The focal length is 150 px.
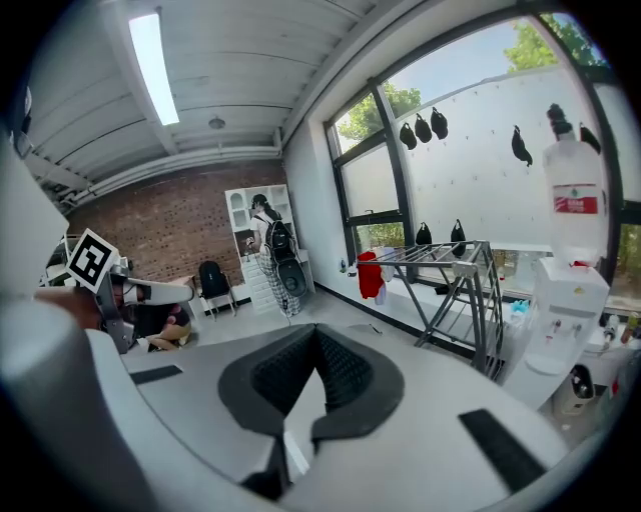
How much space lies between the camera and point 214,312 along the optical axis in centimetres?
221.9

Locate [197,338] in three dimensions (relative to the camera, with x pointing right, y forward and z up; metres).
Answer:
(-1.591, 1.540, -1.157)

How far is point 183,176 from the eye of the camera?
6.135ft

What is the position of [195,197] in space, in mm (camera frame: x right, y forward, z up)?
(-1995, 2015, 897)

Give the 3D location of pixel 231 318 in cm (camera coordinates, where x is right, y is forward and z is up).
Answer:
(-129.8, 201.6, -101.5)

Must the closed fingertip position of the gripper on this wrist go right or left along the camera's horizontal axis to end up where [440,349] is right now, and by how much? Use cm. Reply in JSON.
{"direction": "right", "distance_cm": 100.9}

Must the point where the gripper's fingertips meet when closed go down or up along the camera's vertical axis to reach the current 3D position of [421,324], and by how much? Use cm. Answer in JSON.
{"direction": "down", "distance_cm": 56.9}

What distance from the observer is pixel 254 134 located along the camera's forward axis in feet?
6.990

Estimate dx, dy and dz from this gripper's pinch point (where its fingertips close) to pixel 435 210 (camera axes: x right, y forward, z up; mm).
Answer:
(1025, 983, 412)

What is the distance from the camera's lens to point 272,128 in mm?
2106

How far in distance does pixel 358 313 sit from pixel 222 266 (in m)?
2.237

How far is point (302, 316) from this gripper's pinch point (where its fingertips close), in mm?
1931

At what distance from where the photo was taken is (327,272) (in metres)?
2.283

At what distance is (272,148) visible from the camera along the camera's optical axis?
217.6 centimetres

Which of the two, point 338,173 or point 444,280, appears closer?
point 444,280

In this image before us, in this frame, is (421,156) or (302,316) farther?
(302,316)

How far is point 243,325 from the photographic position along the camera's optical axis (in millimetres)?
1807

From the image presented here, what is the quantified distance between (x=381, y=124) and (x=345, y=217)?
1.198 metres

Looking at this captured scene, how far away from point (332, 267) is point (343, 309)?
0.597 meters

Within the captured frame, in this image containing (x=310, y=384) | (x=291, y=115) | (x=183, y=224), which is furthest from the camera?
(x=183, y=224)

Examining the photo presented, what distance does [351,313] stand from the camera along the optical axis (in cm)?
173.4

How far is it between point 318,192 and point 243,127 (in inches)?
66.12

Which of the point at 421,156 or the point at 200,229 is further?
the point at 200,229

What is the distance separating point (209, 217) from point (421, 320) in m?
3.092

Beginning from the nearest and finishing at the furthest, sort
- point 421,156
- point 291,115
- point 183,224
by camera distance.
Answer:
point 421,156 < point 291,115 < point 183,224

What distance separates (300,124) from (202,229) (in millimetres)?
2258

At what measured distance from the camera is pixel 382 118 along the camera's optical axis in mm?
1113
